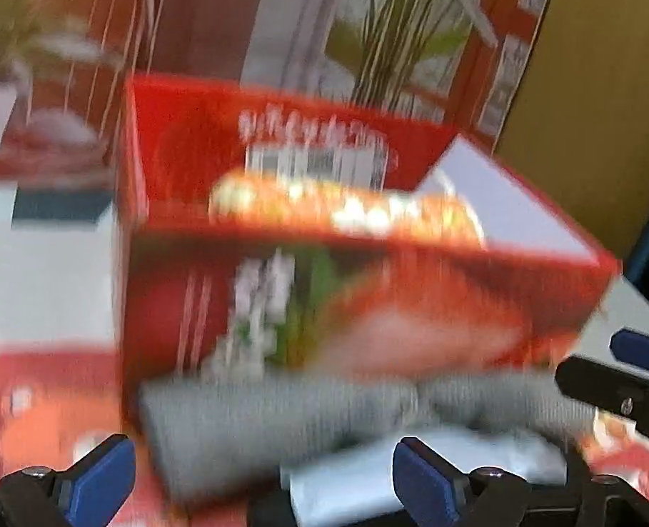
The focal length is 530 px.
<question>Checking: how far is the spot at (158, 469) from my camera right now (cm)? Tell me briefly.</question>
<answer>About 21.3 cm.</answer>
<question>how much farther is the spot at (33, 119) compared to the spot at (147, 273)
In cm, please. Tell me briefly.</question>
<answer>Around 30.6 cm deeper.</answer>
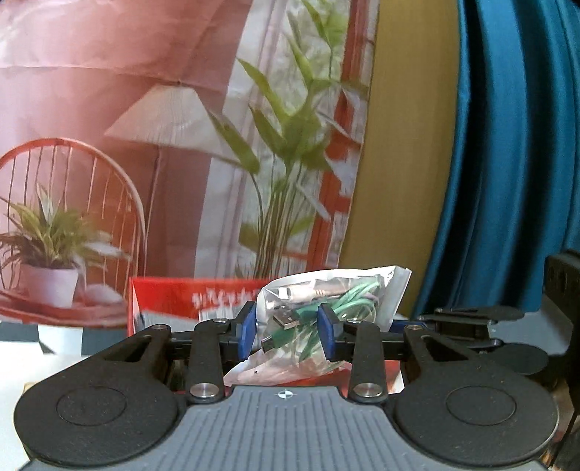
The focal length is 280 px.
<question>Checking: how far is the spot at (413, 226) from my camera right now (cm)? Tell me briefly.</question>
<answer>About 71.7 cm.</answer>
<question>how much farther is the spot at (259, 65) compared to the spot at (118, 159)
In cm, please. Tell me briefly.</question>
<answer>Around 8.3 cm deeper.</answer>
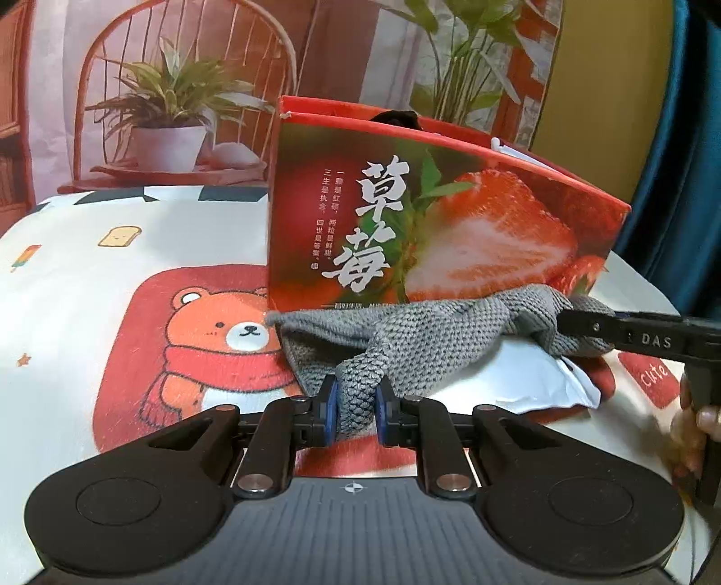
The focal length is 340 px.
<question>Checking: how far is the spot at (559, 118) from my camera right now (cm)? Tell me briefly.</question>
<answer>About 53.2 cm.</answer>
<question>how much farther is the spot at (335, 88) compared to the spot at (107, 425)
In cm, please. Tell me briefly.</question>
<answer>Around 34.8 cm deeper.</answer>
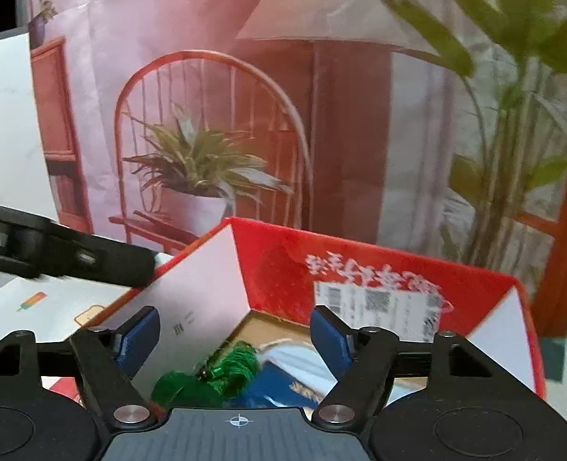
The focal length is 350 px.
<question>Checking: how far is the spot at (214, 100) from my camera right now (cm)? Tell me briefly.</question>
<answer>About 53.2 cm.</answer>
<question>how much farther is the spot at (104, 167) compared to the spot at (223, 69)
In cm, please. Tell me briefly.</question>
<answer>Around 19.2 cm deeper.</answer>
